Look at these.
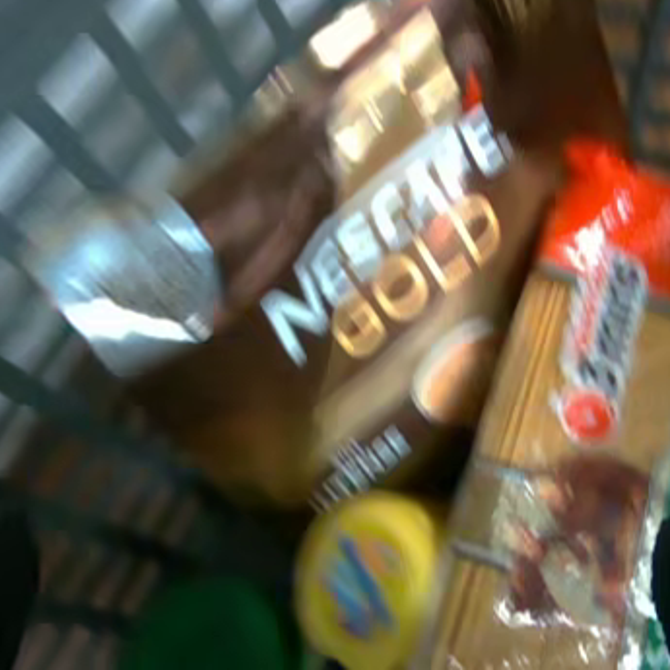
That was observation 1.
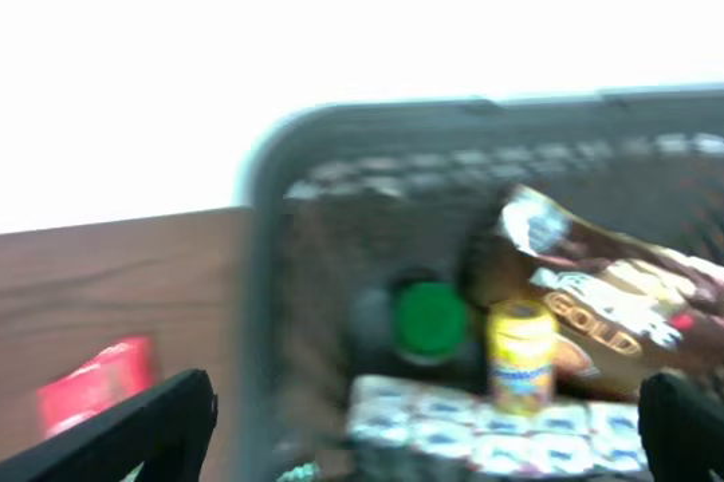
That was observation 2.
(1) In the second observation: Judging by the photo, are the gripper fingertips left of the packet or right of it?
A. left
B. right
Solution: A
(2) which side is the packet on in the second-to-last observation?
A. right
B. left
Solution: A
